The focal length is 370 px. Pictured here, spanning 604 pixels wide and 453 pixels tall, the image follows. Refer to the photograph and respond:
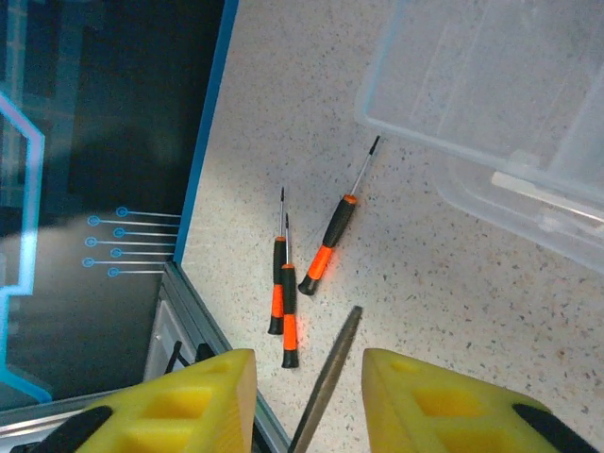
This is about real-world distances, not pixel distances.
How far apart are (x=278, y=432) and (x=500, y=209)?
0.29 meters

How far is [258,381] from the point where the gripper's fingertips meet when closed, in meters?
0.33

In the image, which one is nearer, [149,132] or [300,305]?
[300,305]

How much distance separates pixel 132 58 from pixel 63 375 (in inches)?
21.44

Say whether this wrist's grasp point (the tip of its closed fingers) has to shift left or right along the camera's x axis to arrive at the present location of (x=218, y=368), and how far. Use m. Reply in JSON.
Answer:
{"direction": "left", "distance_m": 0.020}

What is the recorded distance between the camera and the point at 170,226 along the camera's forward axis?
64.5 centimetres

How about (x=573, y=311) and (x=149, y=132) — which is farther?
(x=149, y=132)

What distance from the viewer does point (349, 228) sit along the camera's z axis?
29.9cm

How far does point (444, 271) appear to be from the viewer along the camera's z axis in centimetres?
23.1

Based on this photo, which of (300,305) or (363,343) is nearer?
(363,343)

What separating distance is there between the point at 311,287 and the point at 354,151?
120 mm

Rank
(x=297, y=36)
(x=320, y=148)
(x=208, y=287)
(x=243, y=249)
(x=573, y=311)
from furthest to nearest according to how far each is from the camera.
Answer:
(x=208, y=287) → (x=243, y=249) → (x=297, y=36) → (x=320, y=148) → (x=573, y=311)

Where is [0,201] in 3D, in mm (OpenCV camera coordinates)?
(-413, -39, 498)

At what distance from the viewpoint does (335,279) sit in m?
0.31

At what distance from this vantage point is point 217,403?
0.07 m

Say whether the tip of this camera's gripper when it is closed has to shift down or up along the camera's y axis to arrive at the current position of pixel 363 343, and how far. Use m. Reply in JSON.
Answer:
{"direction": "down", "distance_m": 0.051}

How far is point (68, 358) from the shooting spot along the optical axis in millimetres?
637

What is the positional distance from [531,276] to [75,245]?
60.8 cm

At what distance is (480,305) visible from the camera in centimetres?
21.1

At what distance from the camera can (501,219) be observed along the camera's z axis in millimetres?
204

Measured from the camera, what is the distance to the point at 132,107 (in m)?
0.54

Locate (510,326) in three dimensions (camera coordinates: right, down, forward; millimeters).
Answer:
(111, 52, 197)

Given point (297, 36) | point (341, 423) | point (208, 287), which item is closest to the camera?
point (341, 423)

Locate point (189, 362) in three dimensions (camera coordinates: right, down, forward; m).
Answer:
(-0.168, 0.195, 0.541)

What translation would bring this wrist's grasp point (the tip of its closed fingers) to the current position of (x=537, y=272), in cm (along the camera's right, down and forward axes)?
(11.9, -1.3, 9.6)

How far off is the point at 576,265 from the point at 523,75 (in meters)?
0.10

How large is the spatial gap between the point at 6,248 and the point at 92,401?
319 millimetres
